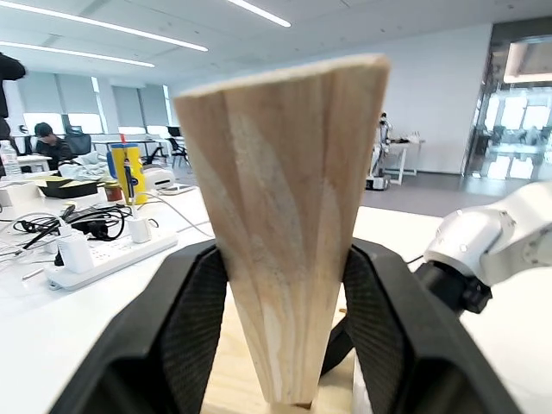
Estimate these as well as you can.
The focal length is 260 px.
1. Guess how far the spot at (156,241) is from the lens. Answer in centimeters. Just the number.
52.6
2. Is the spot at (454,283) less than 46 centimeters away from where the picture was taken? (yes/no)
Yes
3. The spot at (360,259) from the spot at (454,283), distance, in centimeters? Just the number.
18.3
